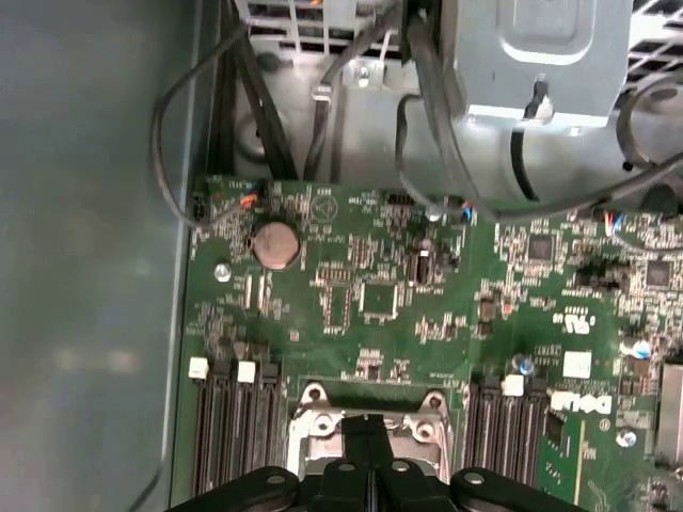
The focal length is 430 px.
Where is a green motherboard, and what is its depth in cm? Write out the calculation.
Position in the image: (364, 293)
Edge pixels: (183, 339), (674, 349)
Size in pixels = √((674 - 183)² + (349 - 339)²) = 491 px
Real size ≈ 23.1 cm
Distance from the camera = focal length · real size / size in pixels = 430 · 23.1 / 491 = 20.2 cm
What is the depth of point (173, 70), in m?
0.166
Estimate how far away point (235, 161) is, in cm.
21.0
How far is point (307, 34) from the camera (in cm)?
18.4
